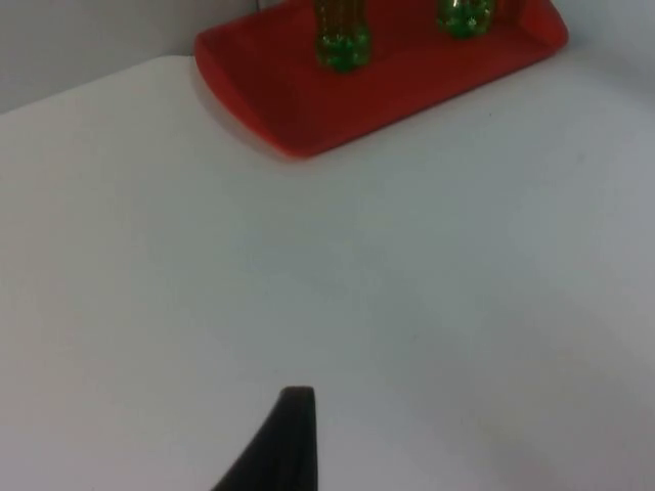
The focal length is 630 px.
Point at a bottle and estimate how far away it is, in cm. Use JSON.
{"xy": [344, 35], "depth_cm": 65.7}
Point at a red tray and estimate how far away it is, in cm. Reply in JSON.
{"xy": [256, 60], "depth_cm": 71.2}
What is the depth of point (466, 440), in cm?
41.6
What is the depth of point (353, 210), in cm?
55.9
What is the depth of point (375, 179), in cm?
58.3
